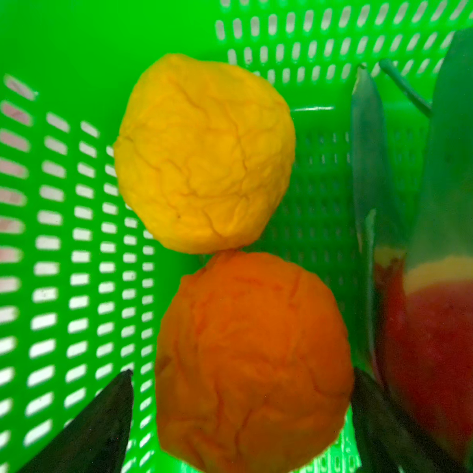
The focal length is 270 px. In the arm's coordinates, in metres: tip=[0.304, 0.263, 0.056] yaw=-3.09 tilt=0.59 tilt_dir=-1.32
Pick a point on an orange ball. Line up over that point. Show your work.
Orange ball: pixel (256, 375)
Going straight down, the gripper lands at: (239, 384)
Error right in the picture ≈ 0.008 m
Error up in the picture ≈ 0.011 m
Picture right, in the arm's axes = (cos(yaw), sin(yaw)) = (cos(-3.09), sin(-3.09)) = (-0.999, -0.052)
Picture up, in the arm's axes = (-sin(yaw), cos(yaw)) = (0.052, -0.999)
Move = error right * picture right + error up * picture up = 0.008 * (-0.999, -0.052) + 0.011 * (0.052, -0.999) = (-0.007, -0.011) m
New position = tip + move = (0.304, 0.263) + (-0.007, -0.011) = (0.297, 0.252) m
Distance to move = sqrt((-0.007)^2 + (-0.011)^2) = 0.013 m
Already lined up (within 0.02 m)? 0.013 < 0.02, so yes
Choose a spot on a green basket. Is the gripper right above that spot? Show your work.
Green basket: pixel (21, 280)
Going straight down, the gripper lands at: (239, 384)
Error right in the picture ≈ -0.055 m
Error up in the picture ≈ 0.035 m
Picture right, in the arm's axes = (cos(yaw), sin(yaw)) = (cos(-3.09), sin(-3.09)) = (-0.999, -0.052)
Picture up, in the arm's axes = (-sin(yaw), cos(yaw)) = (0.052, -0.999)
Move = error right * picture right + error up * picture up = -0.055 * (-0.999, -0.052) + 0.035 * (0.052, -0.999) = (0.057, -0.032) m
New position = tip + move = (0.304, 0.263) + (0.057, -0.032) = (0.361, 0.231) m
Distance to move = sqrt(0.057^2 + (-0.032)^2) = 0.065 m
Lined up (within 0.02 m)? 0.065 >= 0.02, so no
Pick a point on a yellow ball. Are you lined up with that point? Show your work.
Yellow ball: pixel (205, 142)
Going straight down, the gripper lands at: (239, 384)
Error right in the picture ≈ -0.007 m
Error up in the picture ≈ 0.073 m
Picture right, in the arm's axes = (cos(yaw), sin(yaw)) = (cos(-3.09), sin(-3.09)) = (-0.999, -0.052)
Picture up, in the arm's axes = (-sin(yaw), cos(yaw)) = (0.052, -0.999)
Move = error right * picture right + error up * picture up = -0.007 * (-0.999, -0.052) + 0.073 * (0.052, -0.999) = (0.011, -0.073) m
New position = tip + move = (0.304, 0.263) + (0.011, -0.073) = (0.315, 0.190) m
Distance to move = sqrt(0.011^2 + (-0.073)^2) = 0.074 m
Lined up (within 0.02 m)? 0.074 >= 0.02, so no
